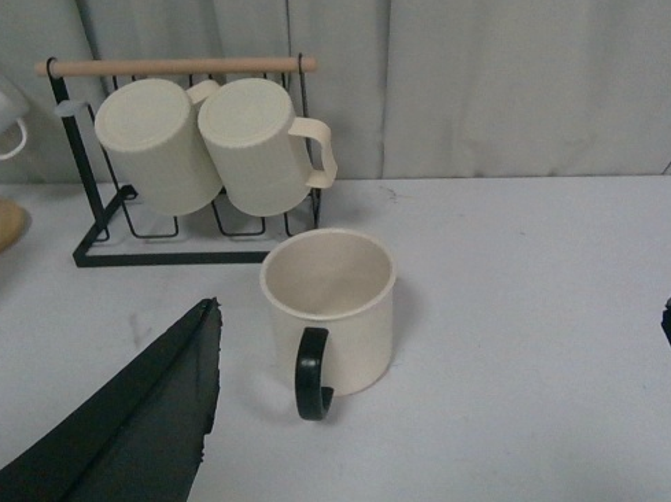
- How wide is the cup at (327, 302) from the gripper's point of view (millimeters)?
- ~79 millimeters
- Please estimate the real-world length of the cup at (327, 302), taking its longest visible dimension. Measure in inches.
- ~4.7 inches
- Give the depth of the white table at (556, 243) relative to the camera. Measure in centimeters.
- ~54.0 centimeters
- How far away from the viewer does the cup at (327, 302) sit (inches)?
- ~17.9 inches
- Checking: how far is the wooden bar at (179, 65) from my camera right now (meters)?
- ~0.480 meters
